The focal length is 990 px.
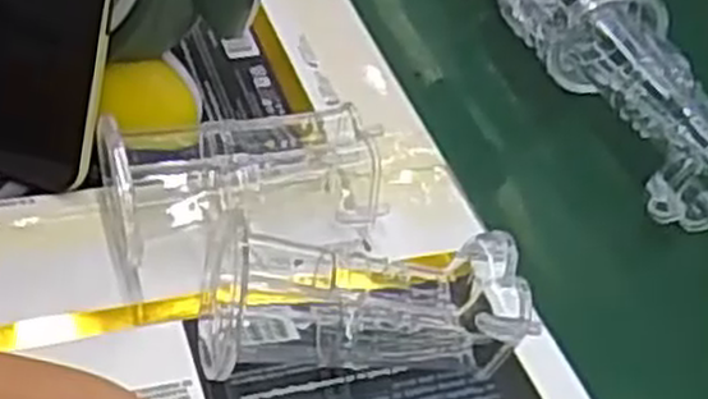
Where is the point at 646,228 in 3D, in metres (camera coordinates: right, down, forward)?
(0.153, 0.015, 0.547)

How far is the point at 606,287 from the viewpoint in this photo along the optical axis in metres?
0.549

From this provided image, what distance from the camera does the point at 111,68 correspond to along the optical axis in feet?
1.615

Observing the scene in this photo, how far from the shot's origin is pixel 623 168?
56.3 centimetres

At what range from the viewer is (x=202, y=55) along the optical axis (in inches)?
22.39

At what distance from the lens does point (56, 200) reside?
47.7 centimetres

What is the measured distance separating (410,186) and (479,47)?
0.607 ft

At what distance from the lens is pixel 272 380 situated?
423mm

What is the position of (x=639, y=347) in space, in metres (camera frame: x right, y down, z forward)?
(0.151, 0.079, 0.551)

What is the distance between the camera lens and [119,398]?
0.310m

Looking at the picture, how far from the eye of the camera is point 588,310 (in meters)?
0.552

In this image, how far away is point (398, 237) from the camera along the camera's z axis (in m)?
0.498

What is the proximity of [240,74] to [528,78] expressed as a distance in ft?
0.598

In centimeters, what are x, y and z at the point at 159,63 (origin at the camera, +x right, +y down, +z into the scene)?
(-10.1, -7.0, 50.0)
